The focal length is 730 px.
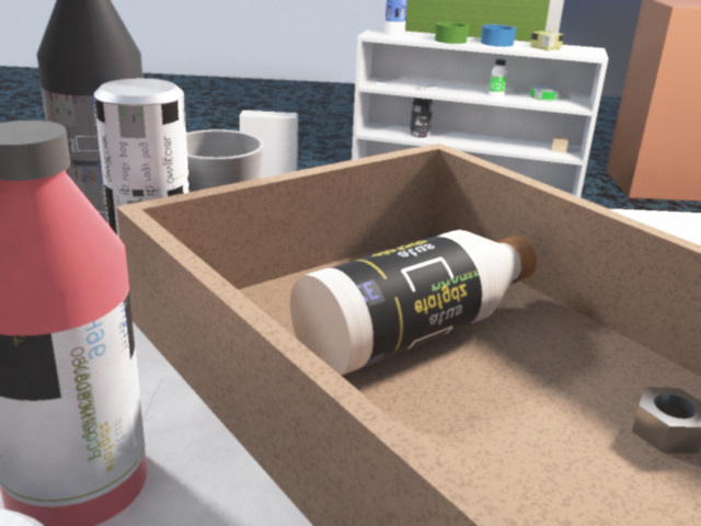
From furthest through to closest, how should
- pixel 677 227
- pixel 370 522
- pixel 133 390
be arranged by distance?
pixel 677 227 → pixel 133 390 → pixel 370 522

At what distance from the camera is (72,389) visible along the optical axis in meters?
0.279

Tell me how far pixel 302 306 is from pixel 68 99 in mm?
209

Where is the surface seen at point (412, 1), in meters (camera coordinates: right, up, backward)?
(0.225, 0.950, -2.655)

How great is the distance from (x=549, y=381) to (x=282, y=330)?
0.178 m

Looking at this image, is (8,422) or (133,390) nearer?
(8,422)

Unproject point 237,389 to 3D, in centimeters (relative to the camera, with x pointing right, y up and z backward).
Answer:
(-5.4, -6.0, -34.9)

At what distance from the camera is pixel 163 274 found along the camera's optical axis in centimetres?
39.2

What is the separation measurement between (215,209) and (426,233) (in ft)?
0.644

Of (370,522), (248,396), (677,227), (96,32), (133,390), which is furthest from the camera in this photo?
(677,227)

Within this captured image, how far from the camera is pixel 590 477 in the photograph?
0.347 meters

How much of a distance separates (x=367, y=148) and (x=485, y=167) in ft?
6.462

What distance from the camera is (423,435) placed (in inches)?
14.52

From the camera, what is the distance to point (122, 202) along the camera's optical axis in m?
0.456

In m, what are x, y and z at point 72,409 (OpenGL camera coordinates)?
(-0.107, -0.057, -0.282)

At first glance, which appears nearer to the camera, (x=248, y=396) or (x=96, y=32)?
(x=248, y=396)

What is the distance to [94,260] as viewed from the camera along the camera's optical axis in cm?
27.0

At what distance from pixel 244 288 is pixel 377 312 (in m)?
0.139

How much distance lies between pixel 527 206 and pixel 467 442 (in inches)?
7.80

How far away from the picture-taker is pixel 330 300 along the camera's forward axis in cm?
38.5

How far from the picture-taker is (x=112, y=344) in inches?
11.24

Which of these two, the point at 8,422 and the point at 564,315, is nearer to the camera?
the point at 8,422

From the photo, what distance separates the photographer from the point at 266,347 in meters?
0.312
